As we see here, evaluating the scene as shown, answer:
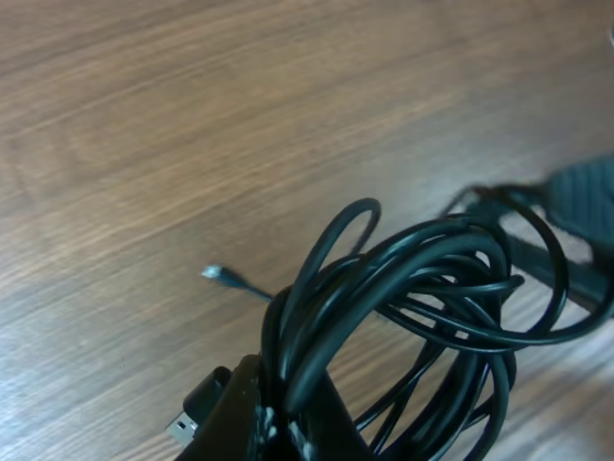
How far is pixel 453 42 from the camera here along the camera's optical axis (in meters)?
0.383

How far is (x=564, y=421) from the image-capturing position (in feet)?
1.053

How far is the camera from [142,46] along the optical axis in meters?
0.312

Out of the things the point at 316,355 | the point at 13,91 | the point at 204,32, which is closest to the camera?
the point at 316,355

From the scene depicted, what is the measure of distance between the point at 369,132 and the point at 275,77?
8.7cm

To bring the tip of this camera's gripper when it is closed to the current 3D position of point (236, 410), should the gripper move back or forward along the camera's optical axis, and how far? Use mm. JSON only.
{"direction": "back", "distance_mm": 28}

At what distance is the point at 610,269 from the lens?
163 mm

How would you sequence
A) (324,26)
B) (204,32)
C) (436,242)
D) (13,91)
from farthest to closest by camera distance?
(324,26)
(204,32)
(13,91)
(436,242)

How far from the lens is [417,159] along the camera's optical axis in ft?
1.129

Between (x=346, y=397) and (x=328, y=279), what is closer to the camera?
(x=328, y=279)

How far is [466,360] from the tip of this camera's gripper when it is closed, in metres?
0.064

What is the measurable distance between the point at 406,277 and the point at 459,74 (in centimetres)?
32.9

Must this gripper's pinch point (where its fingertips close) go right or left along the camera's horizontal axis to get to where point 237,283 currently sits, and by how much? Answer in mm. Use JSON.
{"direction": "left", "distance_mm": 43}

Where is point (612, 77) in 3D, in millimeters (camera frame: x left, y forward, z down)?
(-297, 418, -149)

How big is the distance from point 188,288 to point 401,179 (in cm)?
18.4

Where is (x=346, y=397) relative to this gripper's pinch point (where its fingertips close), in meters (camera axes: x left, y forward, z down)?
(-0.033, 0.192, 0.081)

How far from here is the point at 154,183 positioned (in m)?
0.289

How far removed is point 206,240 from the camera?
11.37 inches

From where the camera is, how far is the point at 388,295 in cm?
10.1

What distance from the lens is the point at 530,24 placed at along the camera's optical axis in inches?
16.14

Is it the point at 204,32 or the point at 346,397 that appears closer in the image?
the point at 346,397

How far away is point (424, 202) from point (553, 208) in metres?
0.225

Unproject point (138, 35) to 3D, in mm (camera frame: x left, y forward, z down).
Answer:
(130, 314, -151)

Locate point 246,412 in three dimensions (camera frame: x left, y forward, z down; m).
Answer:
(0.010, 0.068, 0.030)

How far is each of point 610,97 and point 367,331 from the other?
13.25 inches

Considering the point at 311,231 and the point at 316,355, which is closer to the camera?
the point at 316,355
